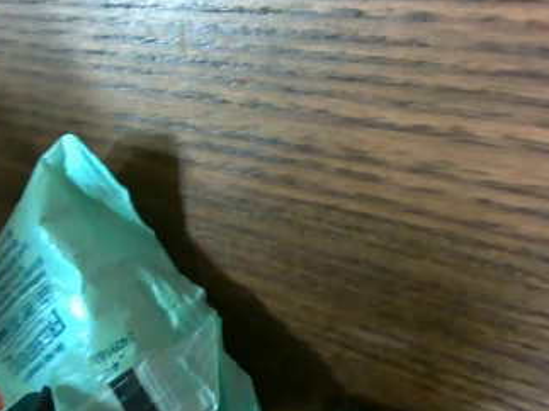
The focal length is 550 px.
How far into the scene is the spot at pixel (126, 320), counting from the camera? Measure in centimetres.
9 cm
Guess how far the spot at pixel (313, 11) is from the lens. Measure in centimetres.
8 cm
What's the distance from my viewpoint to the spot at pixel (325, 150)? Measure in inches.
3 in
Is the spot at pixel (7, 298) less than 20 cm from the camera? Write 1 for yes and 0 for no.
1
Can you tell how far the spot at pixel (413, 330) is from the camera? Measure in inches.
3 in
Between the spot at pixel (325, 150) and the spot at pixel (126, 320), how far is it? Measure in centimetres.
4 cm
